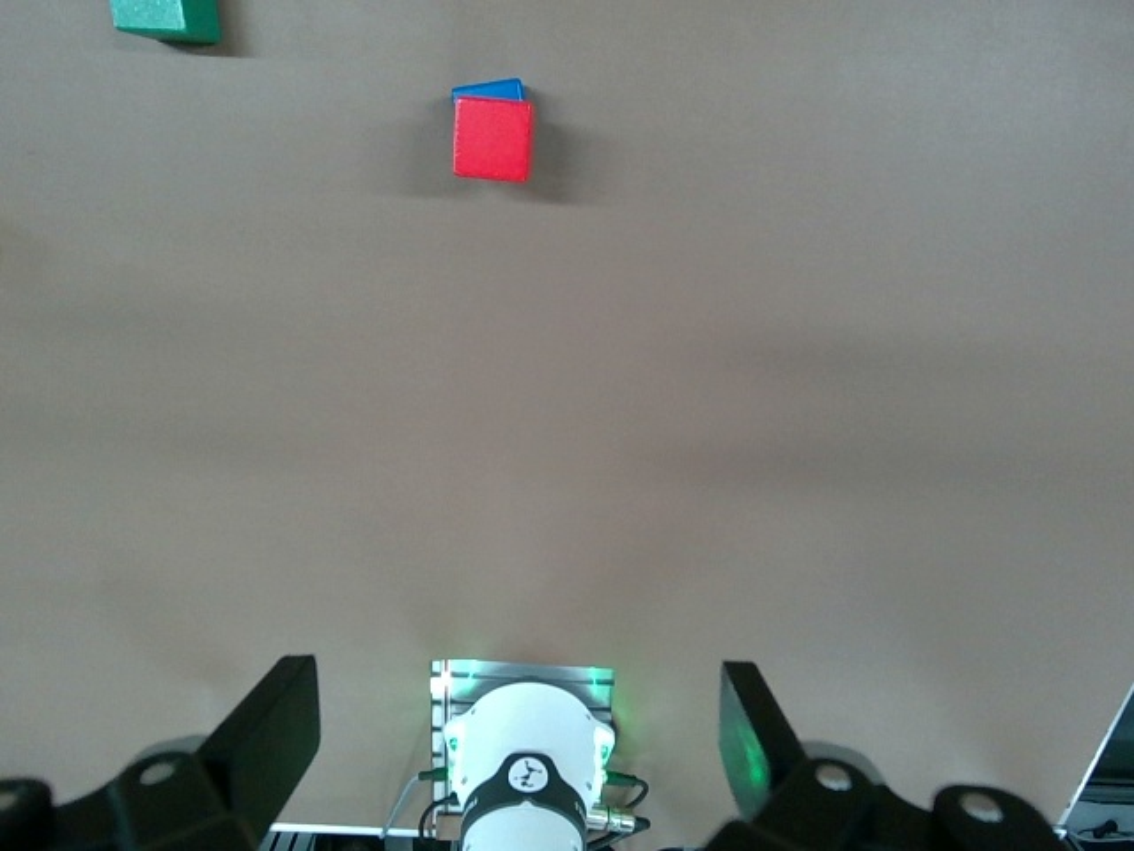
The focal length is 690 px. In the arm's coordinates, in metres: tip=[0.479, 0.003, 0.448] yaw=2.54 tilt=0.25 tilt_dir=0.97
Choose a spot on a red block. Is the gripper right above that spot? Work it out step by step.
Red block: pixel (489, 128)
Spot straight below the gripper: (552, 311)
Gap right in the picture ~ -0.037 m
Gap up in the picture ~ 0.139 m
Picture right, in the arm's axes = (cos(yaw), sin(yaw)) = (cos(2.54), sin(2.54)) = (-0.824, 0.566)
Picture up, in the arm's axes = (-sin(yaw), cos(yaw)) = (-0.566, -0.824)
Move = gap right * picture right + gap up * picture up = -0.037 * (-0.824, 0.566) + 0.139 * (-0.566, -0.824) = (-0.048, -0.135) m
Target = tip + move = (0.479, 0.003) + (-0.048, -0.135) = (0.431, -0.132) m
Distance to move = sqrt((-0.048)**2 + (-0.135)**2) = 0.143 m
Lined up (within 0.02 m)? 0.143 >= 0.02, so no
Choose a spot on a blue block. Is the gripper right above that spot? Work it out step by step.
Blue block: pixel (505, 89)
Spot straight below the gripper: (552, 311)
Gap right in the picture ~ -0.029 m
Gap up in the picture ~ 0.167 m
Picture right, in the arm's axes = (cos(yaw), sin(yaw)) = (cos(2.54), sin(2.54)) = (-0.824, 0.566)
Picture up, in the arm's axes = (-sin(yaw), cos(yaw)) = (-0.566, -0.824)
Move = gap right * picture right + gap up * picture up = -0.029 * (-0.824, 0.566) + 0.167 * (-0.566, -0.824) = (-0.071, -0.154) m
Target = tip + move = (0.479, 0.003) + (-0.071, -0.154) = (0.408, -0.151) m
Distance to move = sqrt((-0.071)**2 + (-0.154)**2) = 0.170 m
Lined up (within 0.02 m)? 0.170 >= 0.02, so no
